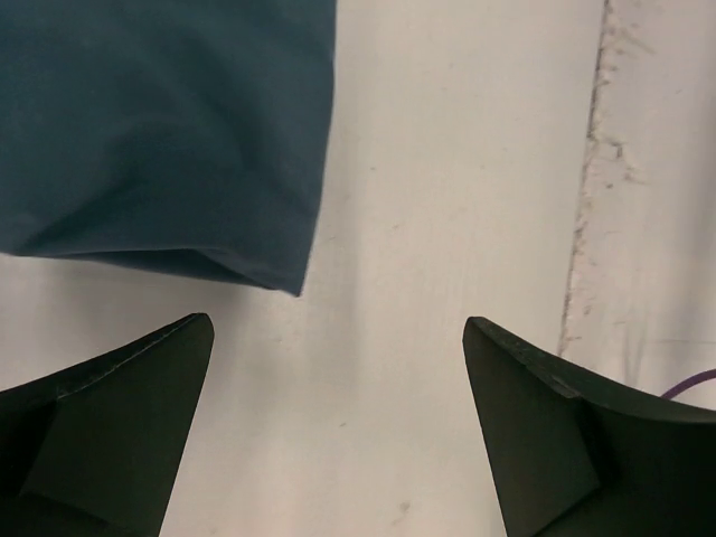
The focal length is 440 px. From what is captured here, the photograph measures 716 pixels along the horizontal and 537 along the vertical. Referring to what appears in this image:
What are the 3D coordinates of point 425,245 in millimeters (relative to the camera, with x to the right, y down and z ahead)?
(49, -20, 295)

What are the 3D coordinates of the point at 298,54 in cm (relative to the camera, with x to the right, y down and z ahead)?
(-2.9, -11.6, 22.8)

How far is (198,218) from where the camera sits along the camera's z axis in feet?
0.700

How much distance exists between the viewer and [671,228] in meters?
0.421

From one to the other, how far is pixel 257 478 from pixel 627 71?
16.85 inches

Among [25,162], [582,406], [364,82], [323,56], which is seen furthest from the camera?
[364,82]

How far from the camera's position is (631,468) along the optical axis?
6.1 cm

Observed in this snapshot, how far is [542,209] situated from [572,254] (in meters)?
0.052

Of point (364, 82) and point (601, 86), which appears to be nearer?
point (364, 82)

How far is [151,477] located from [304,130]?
177 mm

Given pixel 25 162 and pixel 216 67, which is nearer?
pixel 25 162

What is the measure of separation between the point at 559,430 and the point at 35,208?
0.707ft

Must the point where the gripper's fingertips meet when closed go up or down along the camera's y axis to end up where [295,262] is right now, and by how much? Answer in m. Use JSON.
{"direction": "up", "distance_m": 0.024}

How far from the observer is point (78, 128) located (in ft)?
0.618

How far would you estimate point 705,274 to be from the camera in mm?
456

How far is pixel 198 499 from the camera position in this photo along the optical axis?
0.243m

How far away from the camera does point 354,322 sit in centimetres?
27.6

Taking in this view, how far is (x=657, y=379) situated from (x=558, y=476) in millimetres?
446

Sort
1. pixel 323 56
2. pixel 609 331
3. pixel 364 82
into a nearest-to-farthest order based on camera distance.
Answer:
pixel 323 56 < pixel 364 82 < pixel 609 331

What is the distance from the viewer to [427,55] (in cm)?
28.2

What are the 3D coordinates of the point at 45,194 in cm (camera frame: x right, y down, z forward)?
(-13.4, -3.6, 18.8)

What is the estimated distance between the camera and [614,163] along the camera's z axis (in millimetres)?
373

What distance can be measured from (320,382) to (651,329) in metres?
0.346

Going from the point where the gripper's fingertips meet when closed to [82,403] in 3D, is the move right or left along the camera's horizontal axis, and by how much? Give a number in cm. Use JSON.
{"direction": "left", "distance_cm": 4.5}

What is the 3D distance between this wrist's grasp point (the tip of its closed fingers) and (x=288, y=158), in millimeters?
113

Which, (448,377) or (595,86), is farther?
(595,86)

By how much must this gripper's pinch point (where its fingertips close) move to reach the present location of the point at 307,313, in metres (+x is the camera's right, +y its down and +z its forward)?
(-0.022, 0.006, 0.112)
